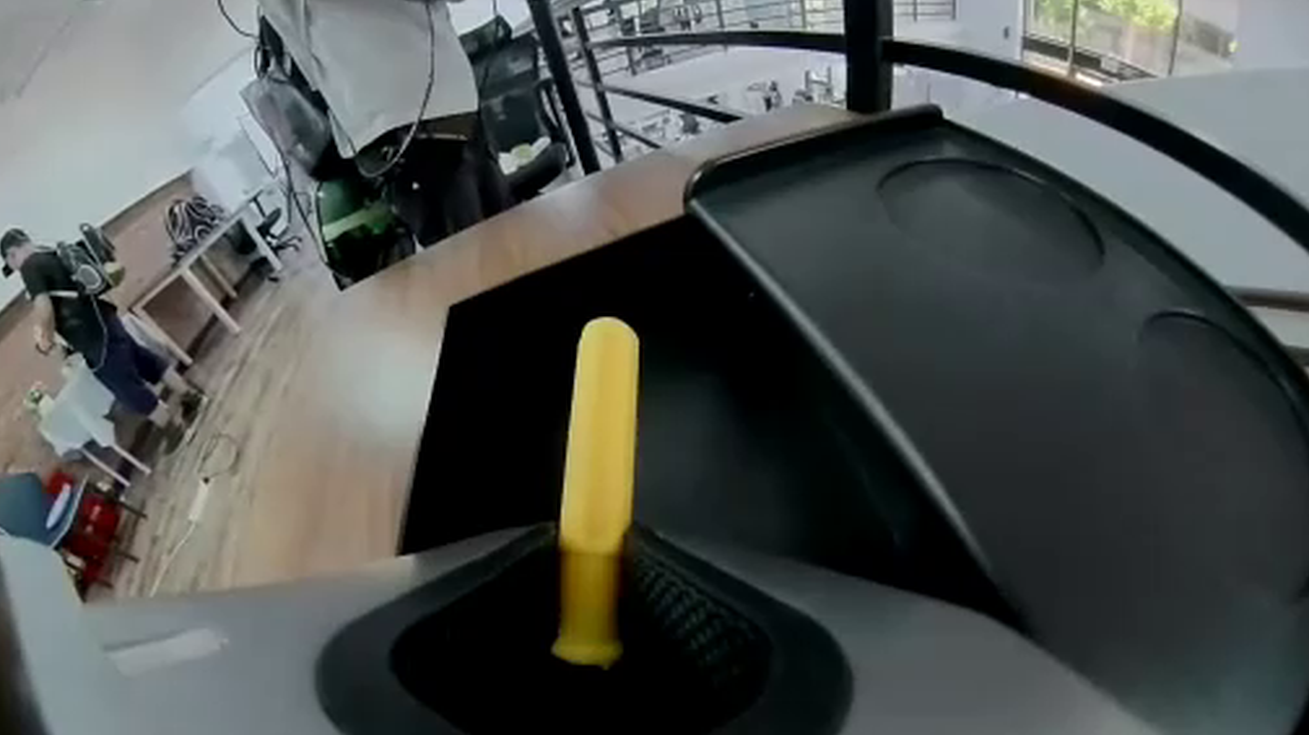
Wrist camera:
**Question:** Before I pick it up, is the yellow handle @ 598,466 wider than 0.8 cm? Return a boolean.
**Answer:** true

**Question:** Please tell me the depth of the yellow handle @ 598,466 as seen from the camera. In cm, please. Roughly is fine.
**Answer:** The yellow handle @ 598,466 is at a depth of 10 cm.

